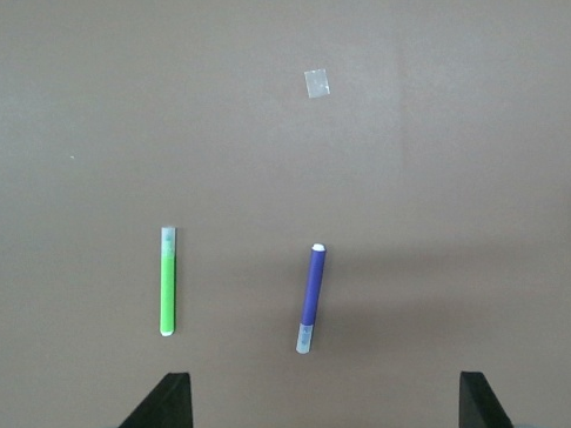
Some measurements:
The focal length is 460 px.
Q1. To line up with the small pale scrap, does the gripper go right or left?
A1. left

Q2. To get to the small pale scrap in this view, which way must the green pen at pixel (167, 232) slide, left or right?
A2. right

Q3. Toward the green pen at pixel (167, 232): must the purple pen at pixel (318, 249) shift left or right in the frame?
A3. left

